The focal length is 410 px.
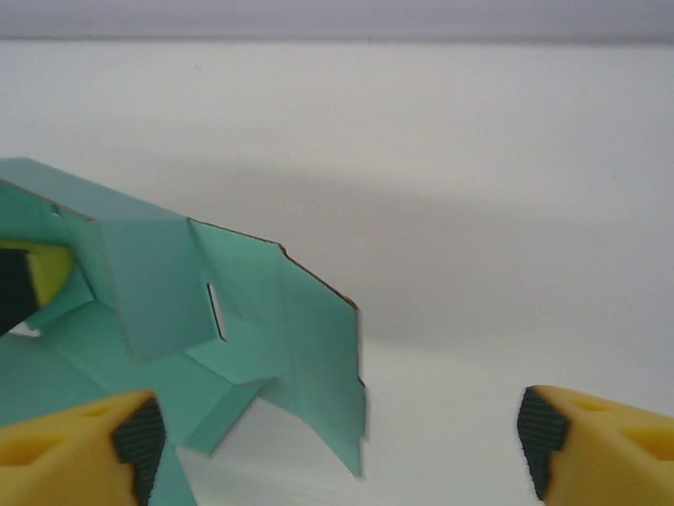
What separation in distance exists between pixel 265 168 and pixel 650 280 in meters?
0.340

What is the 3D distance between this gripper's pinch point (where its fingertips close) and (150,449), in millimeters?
45

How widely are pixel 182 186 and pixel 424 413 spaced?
30.8 cm

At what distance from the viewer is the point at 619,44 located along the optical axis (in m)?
0.425

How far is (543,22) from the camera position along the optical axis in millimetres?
436

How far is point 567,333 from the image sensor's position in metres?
0.298

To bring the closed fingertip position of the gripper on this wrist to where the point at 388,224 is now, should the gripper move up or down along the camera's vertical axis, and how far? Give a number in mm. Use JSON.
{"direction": "up", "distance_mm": 60}

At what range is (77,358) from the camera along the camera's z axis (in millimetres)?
237

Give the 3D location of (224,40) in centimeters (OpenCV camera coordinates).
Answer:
(-14.5, -26.8, 51.7)

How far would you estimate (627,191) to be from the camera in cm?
34.5

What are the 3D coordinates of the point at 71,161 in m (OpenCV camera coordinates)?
(-0.296, -0.100, 0.450)

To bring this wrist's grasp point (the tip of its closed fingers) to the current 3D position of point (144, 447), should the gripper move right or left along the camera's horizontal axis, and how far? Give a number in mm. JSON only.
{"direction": "left", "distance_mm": 45}

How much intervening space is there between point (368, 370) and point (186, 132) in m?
0.322

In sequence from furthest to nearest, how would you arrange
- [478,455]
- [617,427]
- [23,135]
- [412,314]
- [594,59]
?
[23,135], [594,59], [412,314], [478,455], [617,427]

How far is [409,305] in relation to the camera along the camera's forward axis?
32.3 centimetres

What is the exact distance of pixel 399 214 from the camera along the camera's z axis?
0.363 metres

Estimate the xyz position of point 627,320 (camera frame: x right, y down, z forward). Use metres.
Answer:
(0.209, 0.050, 0.296)

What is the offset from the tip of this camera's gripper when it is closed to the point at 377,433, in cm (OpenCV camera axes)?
(2.5, 8.9, 18.9)

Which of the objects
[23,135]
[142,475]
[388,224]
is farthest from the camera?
[23,135]

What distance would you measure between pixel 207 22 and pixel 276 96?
0.528 ft

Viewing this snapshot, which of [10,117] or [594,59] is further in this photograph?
[10,117]

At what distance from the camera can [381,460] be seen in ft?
0.901

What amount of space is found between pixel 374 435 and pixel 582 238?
0.226 metres

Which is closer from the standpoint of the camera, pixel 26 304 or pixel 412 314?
pixel 26 304

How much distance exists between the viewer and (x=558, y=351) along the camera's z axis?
29.3 centimetres

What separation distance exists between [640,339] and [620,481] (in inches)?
11.08

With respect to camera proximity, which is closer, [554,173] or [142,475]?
[142,475]
